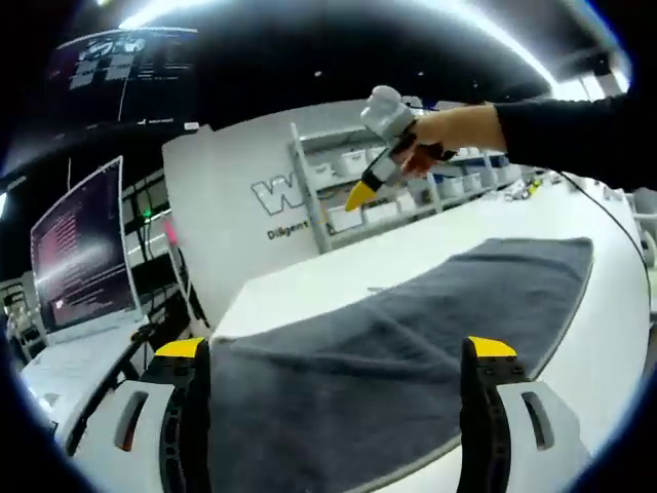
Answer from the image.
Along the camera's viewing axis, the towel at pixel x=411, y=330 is 26.7 cm out.
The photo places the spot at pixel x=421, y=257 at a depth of 56.6 cm.
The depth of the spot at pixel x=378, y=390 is 18.0 cm.
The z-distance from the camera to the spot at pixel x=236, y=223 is 248.7 cm.
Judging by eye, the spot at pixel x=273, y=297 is 61.0 cm from the camera.
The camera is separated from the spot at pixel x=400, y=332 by 27.1 cm.
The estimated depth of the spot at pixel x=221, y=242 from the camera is 237.3 cm.
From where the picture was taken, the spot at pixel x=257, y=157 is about 258.9 cm away.
